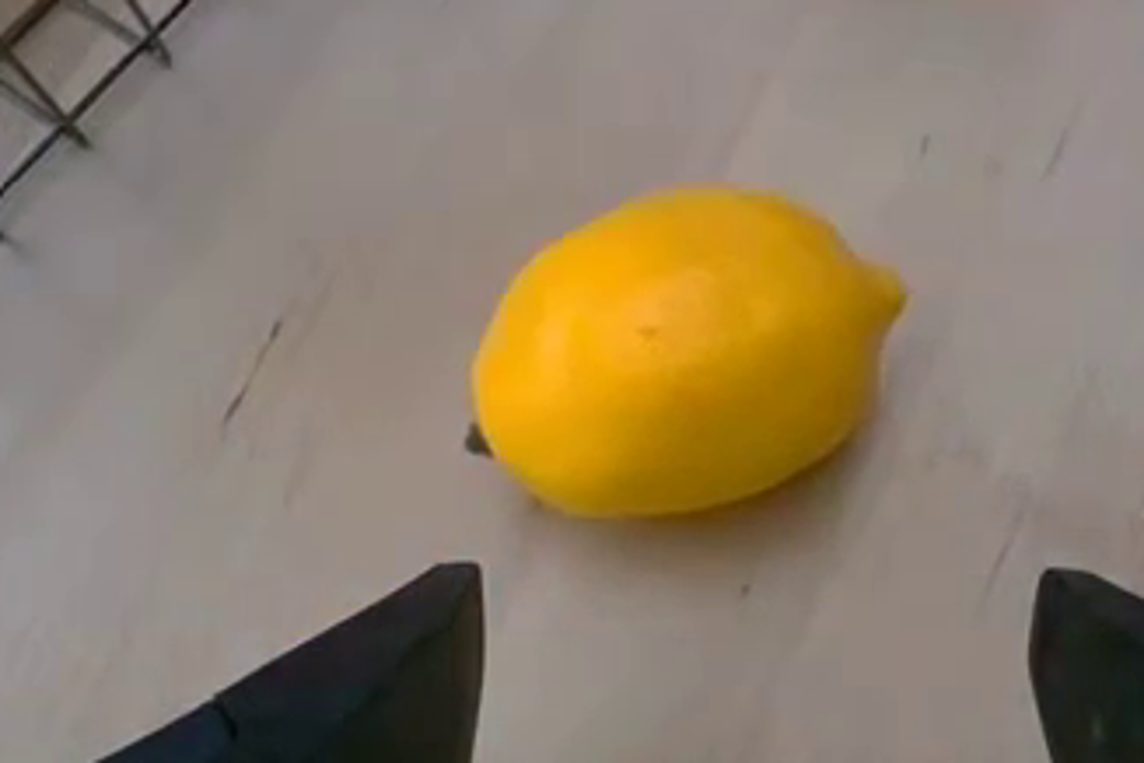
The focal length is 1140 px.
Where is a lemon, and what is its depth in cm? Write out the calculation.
Position in the image: (683, 334)
Opposite edges: (491, 449), (864, 263)
Apparent size = √((864 - 491)² + (449 - 263)²) = 417 px
Actual size ≈ 6.6 cm
Depth = focal length × actual size / apparent size = 1140 × 6.6 / 417 = 18.0 cm
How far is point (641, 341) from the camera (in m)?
0.170
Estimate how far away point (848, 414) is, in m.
0.182
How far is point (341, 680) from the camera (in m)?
0.080
